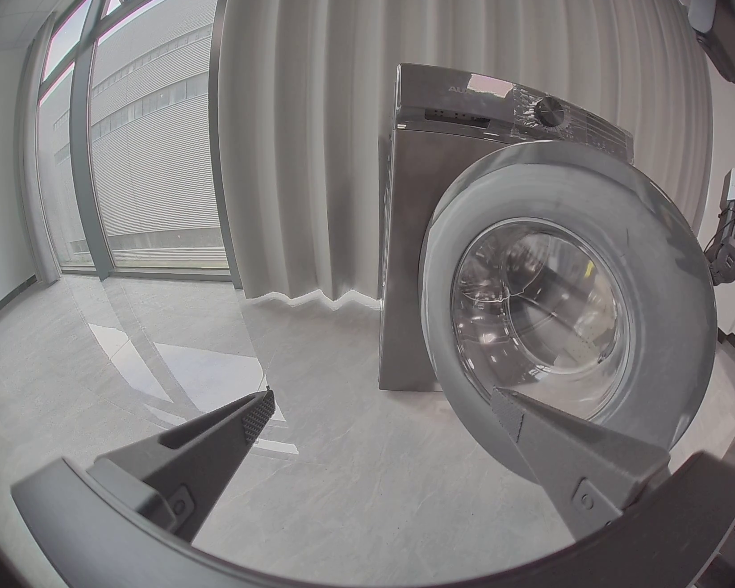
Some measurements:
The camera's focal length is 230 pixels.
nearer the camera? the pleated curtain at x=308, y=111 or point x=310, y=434 point x=310, y=434
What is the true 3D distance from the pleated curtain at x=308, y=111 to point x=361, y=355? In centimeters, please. 98.4
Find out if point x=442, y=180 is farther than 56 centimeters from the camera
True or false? False
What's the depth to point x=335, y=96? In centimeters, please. 69.9
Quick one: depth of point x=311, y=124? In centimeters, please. 77.1
